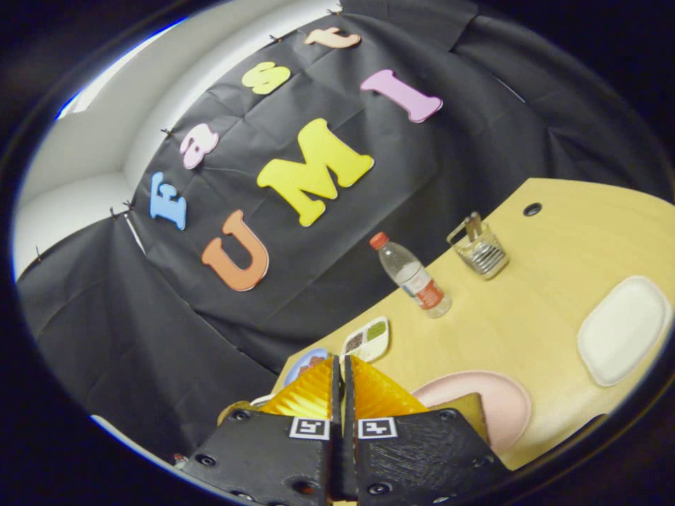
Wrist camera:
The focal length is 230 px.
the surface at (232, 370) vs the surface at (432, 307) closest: the surface at (432, 307)
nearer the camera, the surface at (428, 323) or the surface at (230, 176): the surface at (428, 323)
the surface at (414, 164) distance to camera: 700 mm
